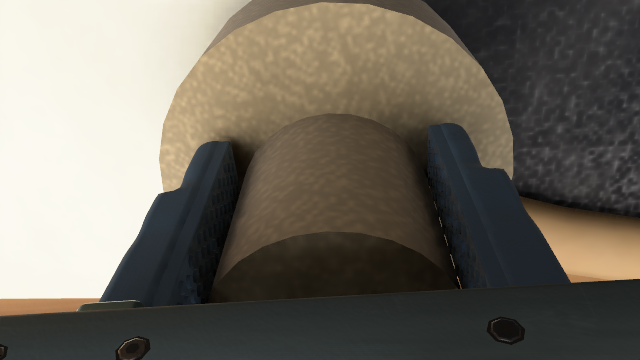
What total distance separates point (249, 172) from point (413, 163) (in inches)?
1.86

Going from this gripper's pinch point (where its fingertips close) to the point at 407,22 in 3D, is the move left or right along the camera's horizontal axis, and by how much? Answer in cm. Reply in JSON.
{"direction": "right", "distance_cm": 2.2}

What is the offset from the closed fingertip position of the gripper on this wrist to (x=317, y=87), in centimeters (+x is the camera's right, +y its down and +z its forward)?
(-0.4, -2.1, -0.9)

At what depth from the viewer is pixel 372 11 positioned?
5.91 inches

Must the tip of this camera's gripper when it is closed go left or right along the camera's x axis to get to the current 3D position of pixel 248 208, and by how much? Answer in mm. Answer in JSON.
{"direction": "left", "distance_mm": 21}

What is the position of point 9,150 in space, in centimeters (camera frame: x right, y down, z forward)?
(-15.8, -1.5, 26.7)

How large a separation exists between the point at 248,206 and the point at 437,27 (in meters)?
0.08

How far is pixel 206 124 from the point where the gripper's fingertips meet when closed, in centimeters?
4.1

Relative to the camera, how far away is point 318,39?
0.498ft

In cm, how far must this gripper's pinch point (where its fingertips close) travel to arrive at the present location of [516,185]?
17.9

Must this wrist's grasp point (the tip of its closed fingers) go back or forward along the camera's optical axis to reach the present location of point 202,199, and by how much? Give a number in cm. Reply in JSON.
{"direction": "back", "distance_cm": 3.3}

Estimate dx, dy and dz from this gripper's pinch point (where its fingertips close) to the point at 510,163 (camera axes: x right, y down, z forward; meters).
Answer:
(0.060, 0.001, 0.010)

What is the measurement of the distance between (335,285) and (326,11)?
82 millimetres

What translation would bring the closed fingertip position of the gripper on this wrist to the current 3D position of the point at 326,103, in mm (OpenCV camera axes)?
(-1, -17, -8)

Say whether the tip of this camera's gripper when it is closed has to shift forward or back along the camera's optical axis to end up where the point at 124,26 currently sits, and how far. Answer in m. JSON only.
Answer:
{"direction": "forward", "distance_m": 0.061}

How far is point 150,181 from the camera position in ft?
0.89

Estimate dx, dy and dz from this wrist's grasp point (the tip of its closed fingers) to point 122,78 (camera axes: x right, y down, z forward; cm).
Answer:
(-9.3, -4.0, 7.5)

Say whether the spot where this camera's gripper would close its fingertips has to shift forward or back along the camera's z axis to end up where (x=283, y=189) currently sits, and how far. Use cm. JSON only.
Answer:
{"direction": "back", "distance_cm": 4.0}

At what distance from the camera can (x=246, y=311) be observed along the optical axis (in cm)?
7.7

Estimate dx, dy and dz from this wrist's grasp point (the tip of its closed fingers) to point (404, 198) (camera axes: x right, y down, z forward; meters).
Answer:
(0.016, 0.010, -0.040)
